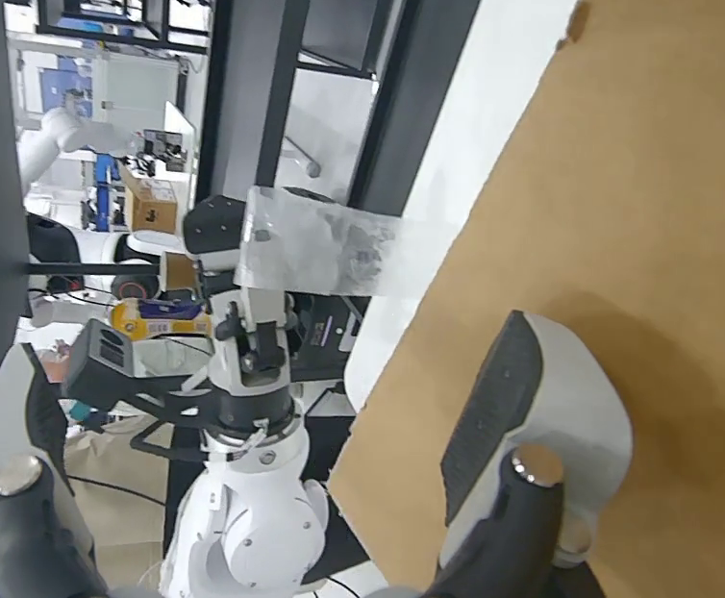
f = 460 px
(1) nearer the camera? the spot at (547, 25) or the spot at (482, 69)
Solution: spot at (547, 25)
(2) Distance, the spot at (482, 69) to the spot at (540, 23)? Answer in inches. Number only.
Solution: 2
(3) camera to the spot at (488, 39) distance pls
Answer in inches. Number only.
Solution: 15
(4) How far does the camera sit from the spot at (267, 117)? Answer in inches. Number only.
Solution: 21
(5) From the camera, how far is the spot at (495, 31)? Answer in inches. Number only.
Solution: 15
